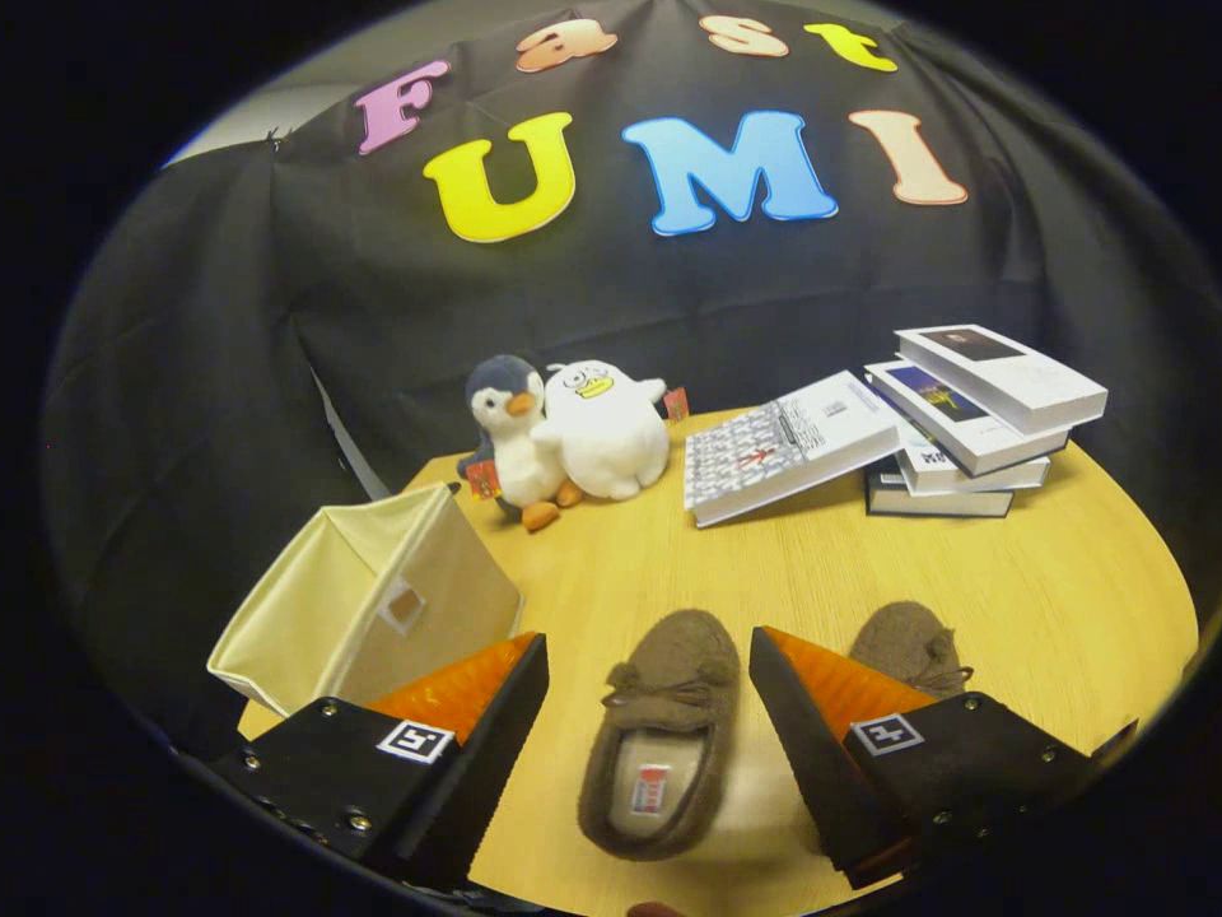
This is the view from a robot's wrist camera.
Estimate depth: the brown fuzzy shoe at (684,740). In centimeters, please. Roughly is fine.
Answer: I'd estimate 23 cm.
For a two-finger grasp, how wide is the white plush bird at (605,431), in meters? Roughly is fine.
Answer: Probably around 0.17 m.
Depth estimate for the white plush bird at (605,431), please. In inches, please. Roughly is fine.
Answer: Looks like 19 in.
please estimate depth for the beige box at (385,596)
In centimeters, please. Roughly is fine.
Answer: About 23 cm.
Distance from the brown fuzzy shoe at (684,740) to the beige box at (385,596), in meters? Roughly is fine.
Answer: That's roughly 0.23 m.
